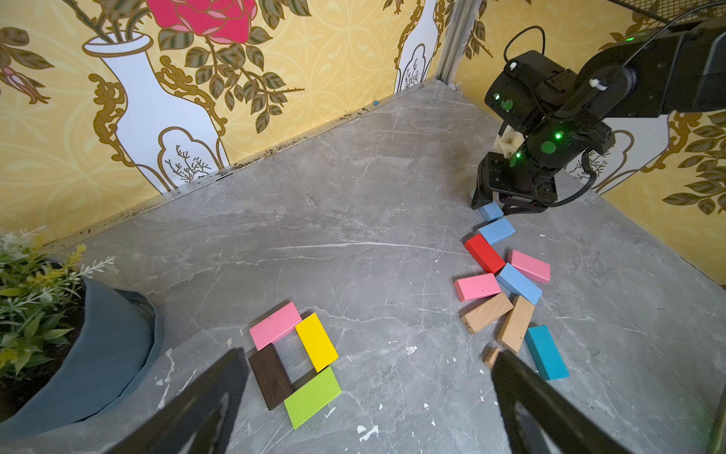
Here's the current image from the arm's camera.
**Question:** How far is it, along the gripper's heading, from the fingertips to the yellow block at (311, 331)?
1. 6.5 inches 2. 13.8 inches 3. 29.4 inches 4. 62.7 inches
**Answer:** 1

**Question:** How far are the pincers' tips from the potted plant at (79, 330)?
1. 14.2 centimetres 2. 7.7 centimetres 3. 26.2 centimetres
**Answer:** 3

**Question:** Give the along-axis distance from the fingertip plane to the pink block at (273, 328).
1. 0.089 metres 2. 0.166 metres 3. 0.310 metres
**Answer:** 2

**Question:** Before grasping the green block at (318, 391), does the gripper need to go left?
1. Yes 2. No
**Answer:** 1

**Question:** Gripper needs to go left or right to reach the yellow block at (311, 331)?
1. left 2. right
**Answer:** 1

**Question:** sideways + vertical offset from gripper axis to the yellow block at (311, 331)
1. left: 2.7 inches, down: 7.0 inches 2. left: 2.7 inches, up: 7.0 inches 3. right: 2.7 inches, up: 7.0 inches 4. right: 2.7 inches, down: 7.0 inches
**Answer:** 1

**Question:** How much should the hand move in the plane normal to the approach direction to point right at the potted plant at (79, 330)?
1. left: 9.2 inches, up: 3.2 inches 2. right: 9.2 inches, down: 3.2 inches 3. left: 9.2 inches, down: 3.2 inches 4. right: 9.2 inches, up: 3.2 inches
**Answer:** 3

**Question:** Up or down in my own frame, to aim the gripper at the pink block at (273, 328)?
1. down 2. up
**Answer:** 1

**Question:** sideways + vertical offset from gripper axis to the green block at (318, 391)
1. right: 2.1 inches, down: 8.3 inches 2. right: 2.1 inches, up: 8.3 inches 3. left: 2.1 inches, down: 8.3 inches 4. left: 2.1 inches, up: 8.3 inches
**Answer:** 3

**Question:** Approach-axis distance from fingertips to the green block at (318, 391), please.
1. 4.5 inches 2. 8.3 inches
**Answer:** 1

